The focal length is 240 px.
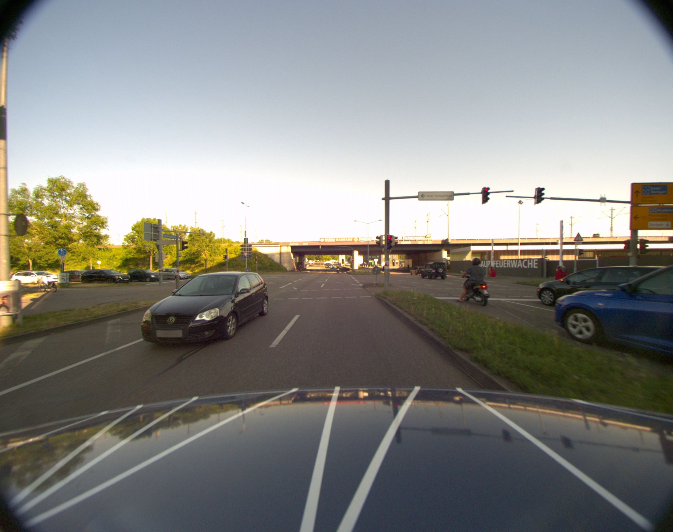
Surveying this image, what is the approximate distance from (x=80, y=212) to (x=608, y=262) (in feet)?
160

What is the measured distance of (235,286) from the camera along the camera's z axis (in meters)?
6.46

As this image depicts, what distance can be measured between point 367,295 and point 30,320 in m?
12.2

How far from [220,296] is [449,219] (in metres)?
53.7

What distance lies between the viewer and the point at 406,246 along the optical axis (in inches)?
2168

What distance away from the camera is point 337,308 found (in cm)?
906

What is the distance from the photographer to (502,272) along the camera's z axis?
34.5m

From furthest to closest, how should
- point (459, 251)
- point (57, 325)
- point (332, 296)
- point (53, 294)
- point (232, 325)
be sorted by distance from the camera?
point (459, 251), point (53, 294), point (332, 296), point (57, 325), point (232, 325)

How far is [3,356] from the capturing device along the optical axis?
4.85 meters

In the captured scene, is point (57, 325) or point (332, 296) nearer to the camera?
point (57, 325)

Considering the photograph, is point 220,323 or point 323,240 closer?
point 220,323

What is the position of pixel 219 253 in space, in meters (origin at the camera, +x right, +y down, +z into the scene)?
(-26.52, -3.35, 53.15)

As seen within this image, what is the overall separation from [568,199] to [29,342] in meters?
22.4

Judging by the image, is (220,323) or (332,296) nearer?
(220,323)

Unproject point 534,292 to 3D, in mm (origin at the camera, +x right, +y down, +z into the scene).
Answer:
(11910, 1465, 14288)

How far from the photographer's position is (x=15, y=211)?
1880 centimetres

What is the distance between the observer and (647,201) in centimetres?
1300

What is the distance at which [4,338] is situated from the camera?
567 centimetres

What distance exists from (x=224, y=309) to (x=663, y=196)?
22.3 m

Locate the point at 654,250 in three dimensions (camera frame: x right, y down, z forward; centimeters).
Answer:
(6160, -354, 4594)

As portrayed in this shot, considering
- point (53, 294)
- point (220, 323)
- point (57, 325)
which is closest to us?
point (220, 323)

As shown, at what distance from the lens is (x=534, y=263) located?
28906mm

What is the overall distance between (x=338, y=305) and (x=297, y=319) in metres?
2.48
